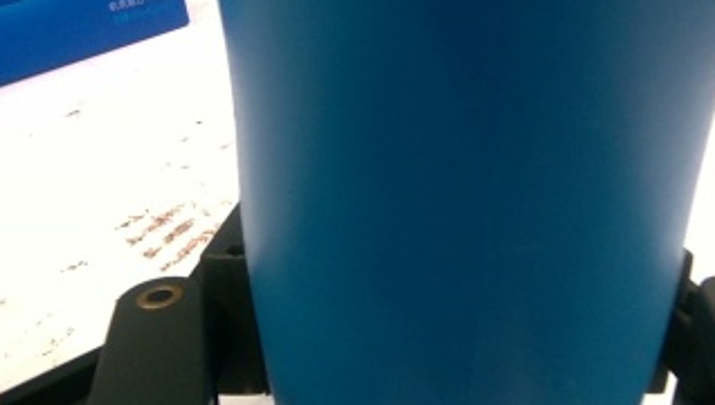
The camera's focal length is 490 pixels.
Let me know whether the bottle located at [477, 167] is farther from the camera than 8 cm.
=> No
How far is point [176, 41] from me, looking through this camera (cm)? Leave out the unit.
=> 34.2
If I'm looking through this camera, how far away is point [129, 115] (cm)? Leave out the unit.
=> 26.0
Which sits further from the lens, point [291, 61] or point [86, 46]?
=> point [86, 46]
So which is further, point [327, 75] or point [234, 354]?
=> point [234, 354]
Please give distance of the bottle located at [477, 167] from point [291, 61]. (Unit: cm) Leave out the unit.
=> 1.9
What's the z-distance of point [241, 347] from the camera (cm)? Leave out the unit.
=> 8.1
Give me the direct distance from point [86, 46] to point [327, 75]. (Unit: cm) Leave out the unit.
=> 33.7
